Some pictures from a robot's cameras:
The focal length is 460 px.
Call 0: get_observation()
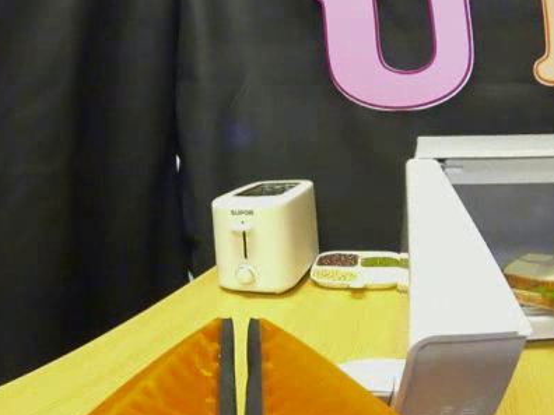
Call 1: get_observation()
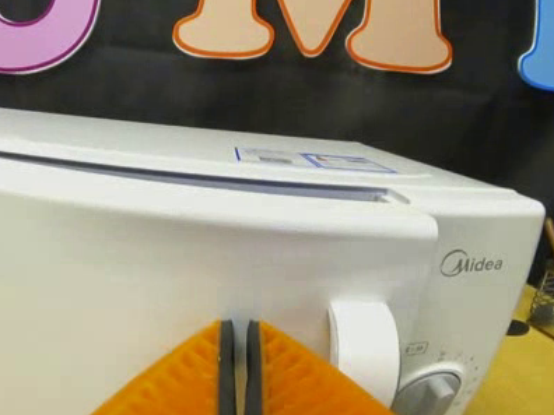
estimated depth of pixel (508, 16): 0.479 m
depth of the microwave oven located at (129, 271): 0.142 m
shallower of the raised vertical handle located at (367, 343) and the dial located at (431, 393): The raised vertical handle
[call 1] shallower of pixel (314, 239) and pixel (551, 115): Pixel (314, 239)
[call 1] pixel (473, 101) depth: 0.512 m
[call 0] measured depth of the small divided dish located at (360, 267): 0.691 m
